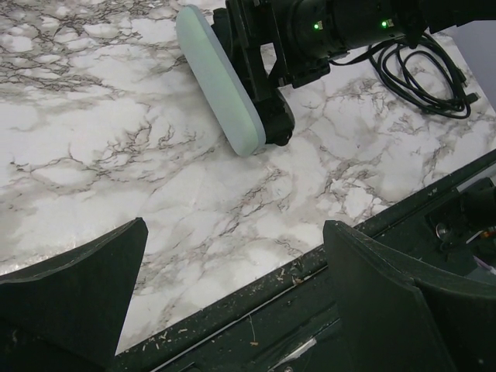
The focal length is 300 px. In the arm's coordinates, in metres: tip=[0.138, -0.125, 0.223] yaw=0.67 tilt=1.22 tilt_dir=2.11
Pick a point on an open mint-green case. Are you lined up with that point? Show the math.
Open mint-green case: pixel (221, 77)
Spot straight below the gripper: (177, 263)
Error right in the image ≈ 0.020 m
Error up in the image ≈ 0.186 m
Image right, in the arm's axes = (cos(yaw), sin(yaw)) = (cos(0.67), sin(0.67)) = (0.784, 0.621)
Image up, in the arm's axes = (-sin(yaw), cos(yaw)) = (-0.621, 0.784)
Move = error right · image right + error up · image up = 0.020 · (0.784, 0.621) + 0.186 · (-0.621, 0.784) = (-0.100, 0.158) m
Target = tip + move = (0.138, -0.125) + (-0.100, 0.158) = (0.038, 0.033) m
Length of the move = √((-0.100)² + 0.158²) = 0.187 m
Lined up (within 0.02 m)? 0.187 ≥ 0.02, so no
